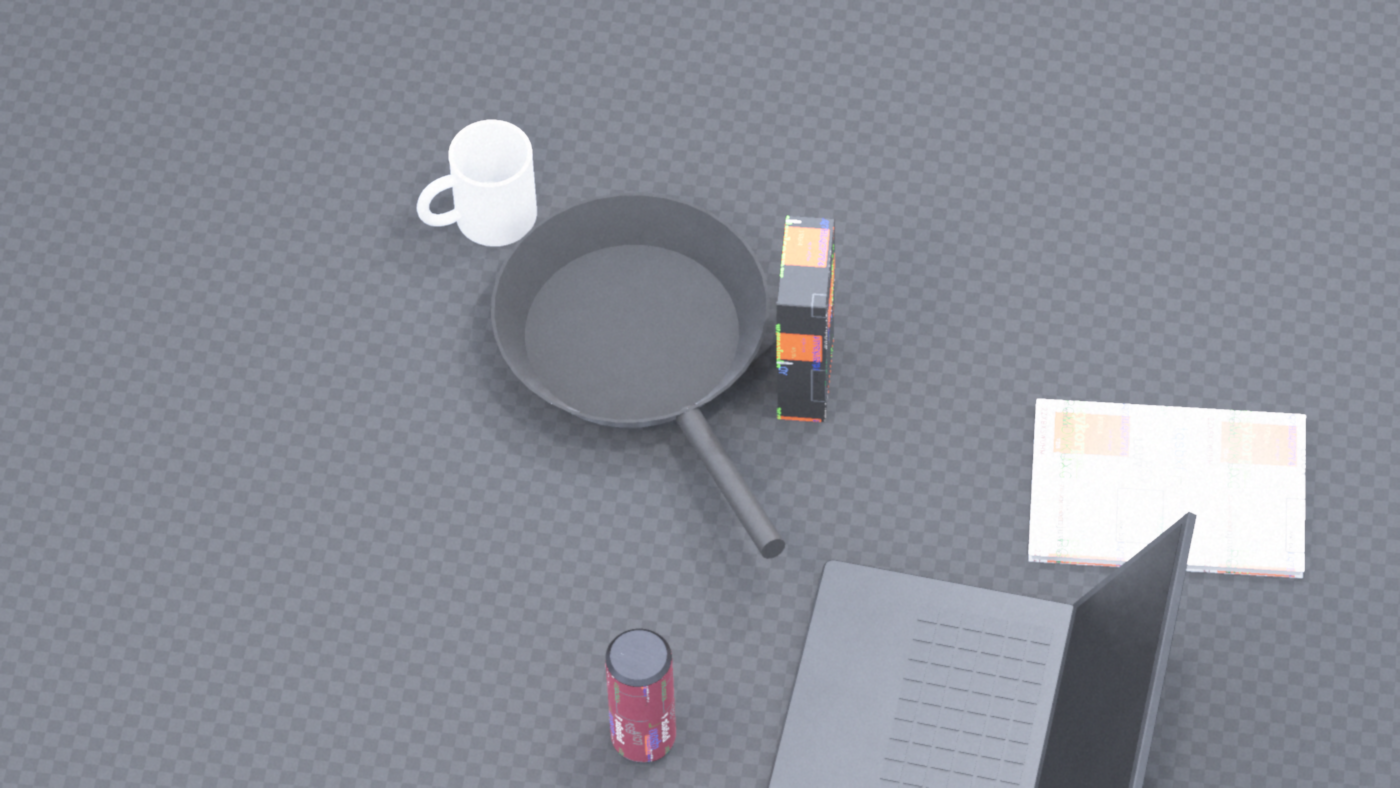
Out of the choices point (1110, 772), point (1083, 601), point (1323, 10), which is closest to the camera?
point (1110, 772)

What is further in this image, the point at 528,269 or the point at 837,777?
the point at 528,269

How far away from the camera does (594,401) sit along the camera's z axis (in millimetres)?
3769

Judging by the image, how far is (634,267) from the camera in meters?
3.85

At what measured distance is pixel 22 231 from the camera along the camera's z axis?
388.5 cm

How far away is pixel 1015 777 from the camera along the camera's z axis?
3550mm

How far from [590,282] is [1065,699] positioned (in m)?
0.59

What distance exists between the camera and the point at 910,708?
358.7cm

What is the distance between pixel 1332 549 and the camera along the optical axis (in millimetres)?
3677

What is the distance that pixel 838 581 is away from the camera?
3656 millimetres

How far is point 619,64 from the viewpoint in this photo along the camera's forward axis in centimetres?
397.3

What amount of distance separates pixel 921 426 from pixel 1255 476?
0.940ft

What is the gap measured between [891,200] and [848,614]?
0.43 m

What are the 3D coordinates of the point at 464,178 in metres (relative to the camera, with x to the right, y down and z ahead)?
(-0.204, -0.186, 3.796)

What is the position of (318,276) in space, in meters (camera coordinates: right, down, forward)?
(-0.335, -0.103, 3.851)

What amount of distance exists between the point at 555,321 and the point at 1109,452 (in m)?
0.49

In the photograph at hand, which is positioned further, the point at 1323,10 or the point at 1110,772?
the point at 1323,10
